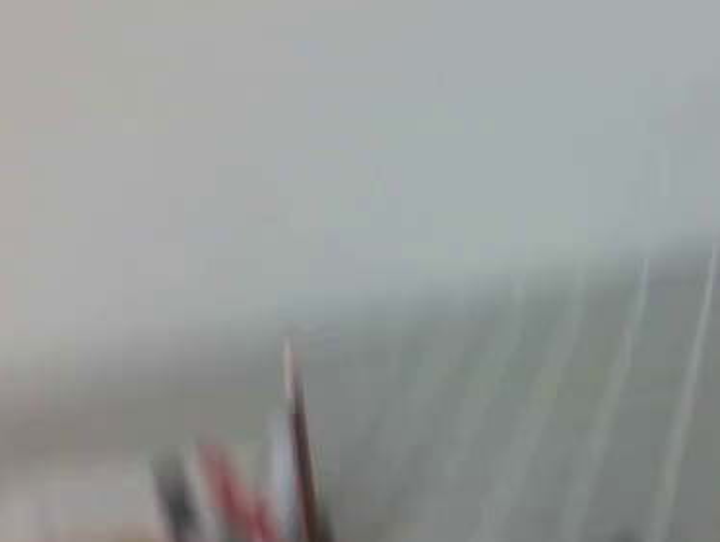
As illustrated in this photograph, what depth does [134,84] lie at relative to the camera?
2.704 ft

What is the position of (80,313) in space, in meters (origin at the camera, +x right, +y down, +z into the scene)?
(-0.231, 0.036, 0.996)

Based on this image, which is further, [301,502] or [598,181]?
[598,181]

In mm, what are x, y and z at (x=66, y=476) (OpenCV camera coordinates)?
(-200, 142, 817)

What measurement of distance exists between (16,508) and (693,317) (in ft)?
1.518

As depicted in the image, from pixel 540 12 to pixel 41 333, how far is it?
0.540 meters

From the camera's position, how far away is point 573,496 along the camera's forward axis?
1.980 feet

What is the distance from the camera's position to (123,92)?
32.71 inches

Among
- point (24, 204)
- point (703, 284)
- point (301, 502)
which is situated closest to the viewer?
point (301, 502)

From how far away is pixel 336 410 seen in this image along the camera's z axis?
0.794 metres

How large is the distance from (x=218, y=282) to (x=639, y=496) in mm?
436

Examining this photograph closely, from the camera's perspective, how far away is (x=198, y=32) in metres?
0.781

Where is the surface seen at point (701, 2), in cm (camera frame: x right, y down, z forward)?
(19.4, -15.3, 66.7)

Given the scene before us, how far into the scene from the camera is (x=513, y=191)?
0.779 m

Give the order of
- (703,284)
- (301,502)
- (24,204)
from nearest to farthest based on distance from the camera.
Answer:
(301,502) < (703,284) < (24,204)

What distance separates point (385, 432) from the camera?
74.4cm

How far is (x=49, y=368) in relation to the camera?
1032mm

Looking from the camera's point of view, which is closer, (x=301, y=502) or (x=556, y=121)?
(x=301, y=502)

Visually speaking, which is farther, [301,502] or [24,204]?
[24,204]

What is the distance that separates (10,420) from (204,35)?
0.390 metres

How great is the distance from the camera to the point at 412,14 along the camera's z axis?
0.724 metres

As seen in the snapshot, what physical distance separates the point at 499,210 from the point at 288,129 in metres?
0.154

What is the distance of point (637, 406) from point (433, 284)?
0.232 meters
